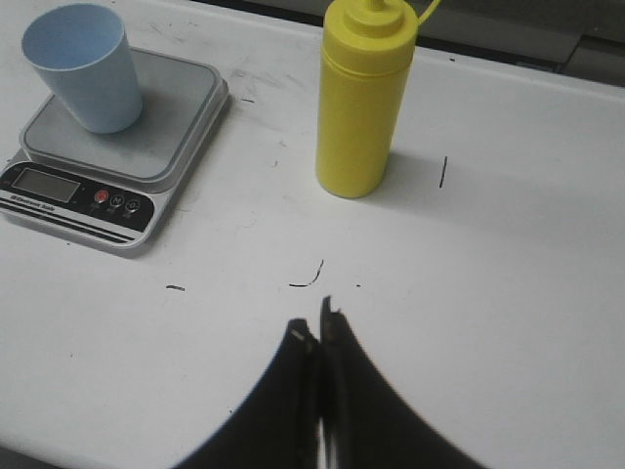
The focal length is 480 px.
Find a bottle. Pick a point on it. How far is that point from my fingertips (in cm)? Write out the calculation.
Where the fingertips would meet: at (322, 355), depth ≈ 11.7 cm
Bottle: at (360, 108), depth ≈ 33.9 cm
Forward = object depth - fingertip depth = 33.9 - 11.7 = 22.2 cm
Right of the fingertips ≈ 3.3 cm
Down from the fingertips ≈ -11.2 cm
Straight-line distance = √(forward² + right² + down²) = √(22.2² + 3.3² + (-11.2)²) = 25.1 cm
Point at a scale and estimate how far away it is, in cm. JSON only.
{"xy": [108, 166], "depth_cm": 40.8}
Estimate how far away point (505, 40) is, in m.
0.52
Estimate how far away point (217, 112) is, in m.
0.46
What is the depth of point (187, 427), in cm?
34.0
